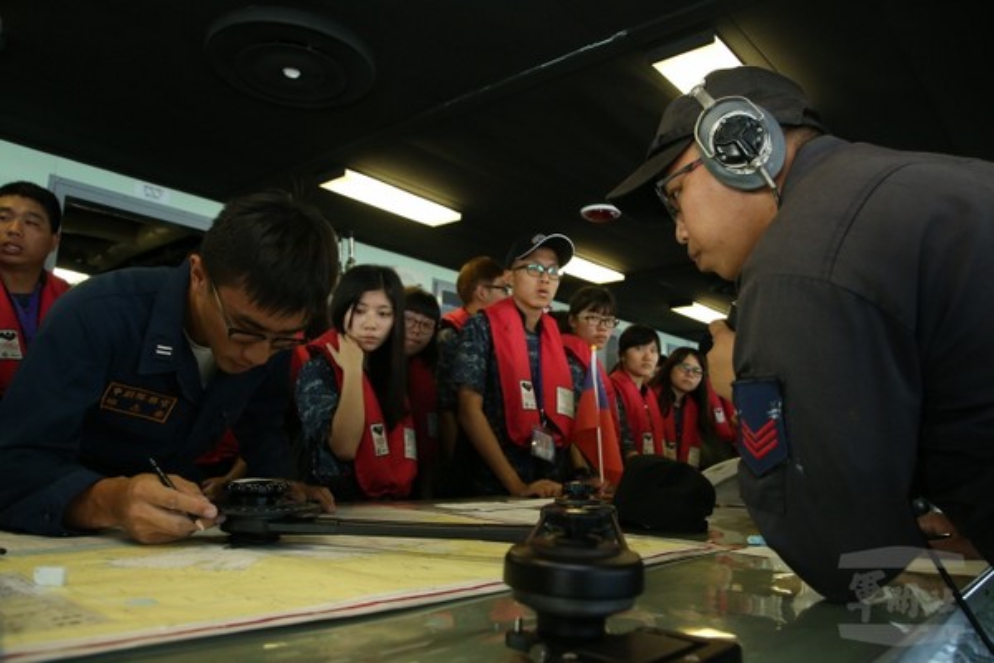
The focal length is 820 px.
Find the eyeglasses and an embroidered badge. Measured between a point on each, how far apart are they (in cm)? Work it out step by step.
Eyeglasses: pixel (254, 335), depth ~ 116.9 cm
Embroidered badge: pixel (761, 425), depth ~ 81.8 cm
Offset in the image plane ~ 61.7 cm
Depth offset = 116.9 - 81.8 = 35.1 cm
Straight-line distance = sqrt(offset in the image plane**2 + depth offset**2) = sqrt(61.7**2 + 35.1**2) = 71.0 cm
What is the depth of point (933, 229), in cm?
77.5
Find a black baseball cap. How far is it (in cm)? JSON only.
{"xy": [686, 118], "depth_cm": 109.6}
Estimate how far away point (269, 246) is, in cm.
114.0
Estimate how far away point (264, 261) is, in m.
1.131
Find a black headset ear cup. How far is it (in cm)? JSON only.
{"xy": [741, 143], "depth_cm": 97.0}
